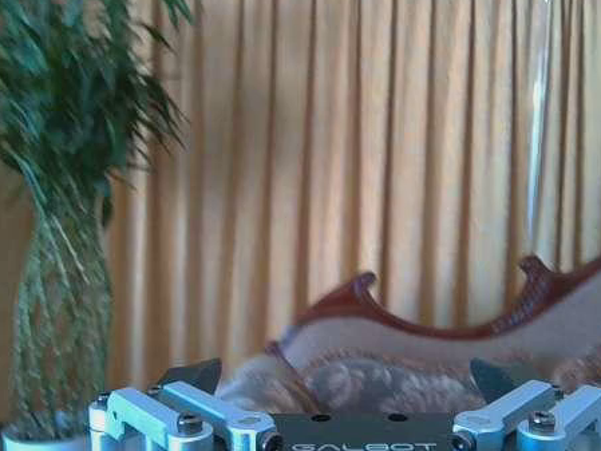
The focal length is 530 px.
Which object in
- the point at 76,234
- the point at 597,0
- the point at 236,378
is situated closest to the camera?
the point at 236,378

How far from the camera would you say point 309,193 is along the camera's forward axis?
2.38 m

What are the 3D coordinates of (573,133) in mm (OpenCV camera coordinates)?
(1179, -399, 2238)

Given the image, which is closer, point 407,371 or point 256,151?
point 407,371

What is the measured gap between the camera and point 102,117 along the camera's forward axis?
1.72 m

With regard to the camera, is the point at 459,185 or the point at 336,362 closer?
the point at 336,362

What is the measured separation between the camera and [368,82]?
7.661ft

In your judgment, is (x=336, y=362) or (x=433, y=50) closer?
(x=336, y=362)

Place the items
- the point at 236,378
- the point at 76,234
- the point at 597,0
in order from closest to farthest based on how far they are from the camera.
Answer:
1. the point at 236,378
2. the point at 76,234
3. the point at 597,0

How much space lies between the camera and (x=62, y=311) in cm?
175.9

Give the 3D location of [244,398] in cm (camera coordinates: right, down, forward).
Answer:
(-14.5, 44.7, 134.8)

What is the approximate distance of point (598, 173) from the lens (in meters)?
2.24

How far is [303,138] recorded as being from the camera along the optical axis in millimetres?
2377

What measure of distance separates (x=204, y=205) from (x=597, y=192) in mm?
1740

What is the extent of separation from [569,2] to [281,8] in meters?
1.25

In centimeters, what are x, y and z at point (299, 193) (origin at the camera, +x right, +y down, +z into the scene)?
(-0.5, -14.2, 238.3)

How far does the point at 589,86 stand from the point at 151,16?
1954mm

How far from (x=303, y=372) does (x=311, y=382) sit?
0.186 ft

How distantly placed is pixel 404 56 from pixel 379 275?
962 mm

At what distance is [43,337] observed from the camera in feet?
5.72

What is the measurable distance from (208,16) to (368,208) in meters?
1.12

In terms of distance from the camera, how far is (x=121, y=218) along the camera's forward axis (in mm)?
2440

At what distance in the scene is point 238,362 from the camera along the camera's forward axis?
2.42 m
